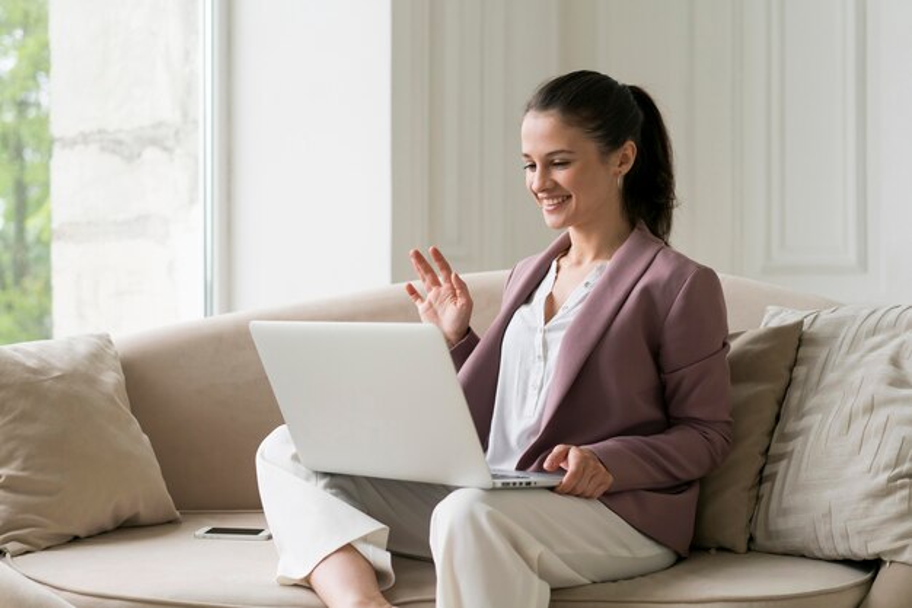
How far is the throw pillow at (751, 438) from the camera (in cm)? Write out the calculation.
Opposite edges: (767, 327), (718, 549)
Real span across the view ~ 35.6 cm
Span in pixels = sqrt((767 - 718)**2 + (549 - 327)**2) = 227 px
Focal length ~ 2500 px
Depth = focal length * real span / span in pixels = 2500 * 35.6 / 227 = 392.1 cm
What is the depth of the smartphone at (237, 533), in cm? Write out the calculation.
Opposite edges: (196, 531), (271, 534)
Real span across the view ~ 12.4 cm
Span in pixels = sqrt((271 - 196)**2 + (534 - 531)**2) = 75 px
Depth = focal length * real span / span in pixels = 2500 * 12.4 / 75 = 413.3 cm
